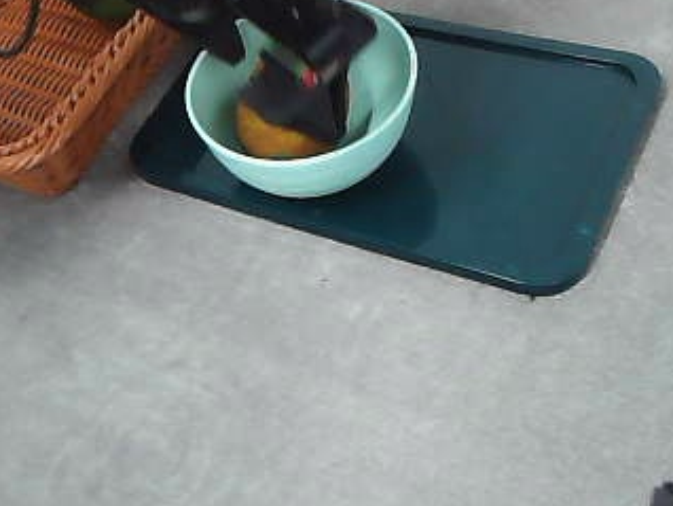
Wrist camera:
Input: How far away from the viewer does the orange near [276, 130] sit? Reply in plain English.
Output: The distance between the lens and the orange near [276, 130] is 0.490 metres.
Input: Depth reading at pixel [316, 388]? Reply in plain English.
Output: The depth at pixel [316, 388] is 0.449 metres.
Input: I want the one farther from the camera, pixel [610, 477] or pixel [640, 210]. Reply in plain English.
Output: Between pixel [610, 477] and pixel [640, 210], the greater distance from the camera belongs to pixel [640, 210].
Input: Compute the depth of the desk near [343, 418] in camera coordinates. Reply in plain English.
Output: The camera is separated from the desk near [343, 418] by 0.438 metres.
